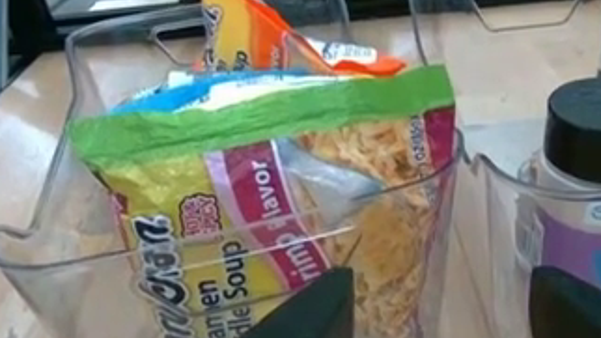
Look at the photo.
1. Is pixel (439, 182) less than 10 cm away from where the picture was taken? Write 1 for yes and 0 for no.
0
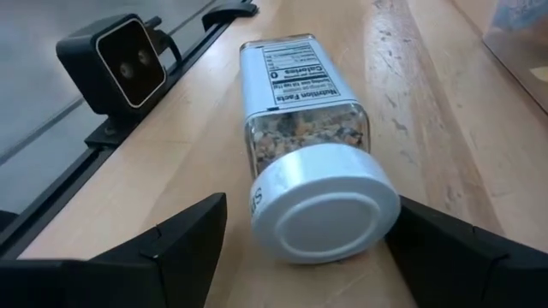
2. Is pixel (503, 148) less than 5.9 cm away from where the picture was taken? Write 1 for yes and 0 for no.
0
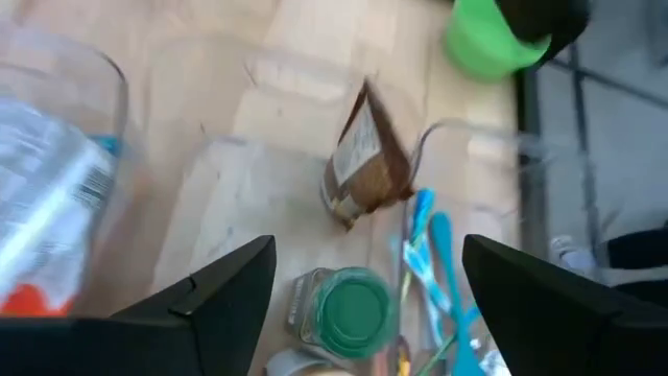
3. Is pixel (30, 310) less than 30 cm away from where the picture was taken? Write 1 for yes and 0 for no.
1
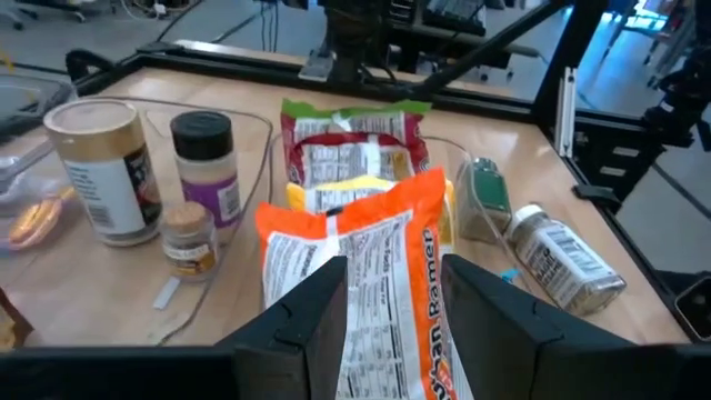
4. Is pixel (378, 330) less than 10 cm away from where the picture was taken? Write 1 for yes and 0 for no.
0
